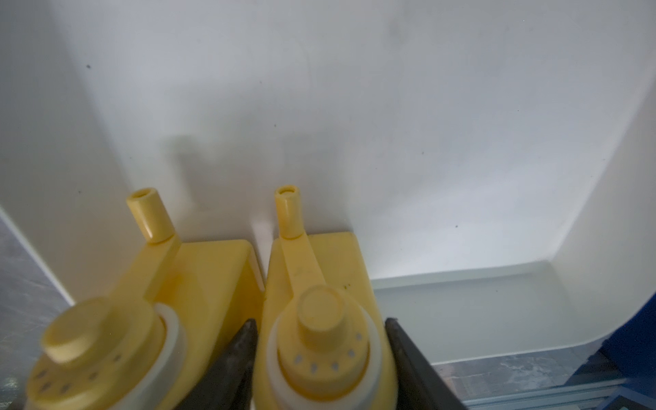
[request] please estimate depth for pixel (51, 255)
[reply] About 0.081 m
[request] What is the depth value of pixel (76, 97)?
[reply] About 0.087 m
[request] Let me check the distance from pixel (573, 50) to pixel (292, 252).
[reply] About 0.147 m
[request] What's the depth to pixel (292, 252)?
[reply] About 0.096 m
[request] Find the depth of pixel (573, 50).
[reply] About 0.100 m
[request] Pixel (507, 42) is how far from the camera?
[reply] About 0.096 m
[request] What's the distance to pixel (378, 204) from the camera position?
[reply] About 0.126 m
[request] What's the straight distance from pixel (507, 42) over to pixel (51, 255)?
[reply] About 0.192 m
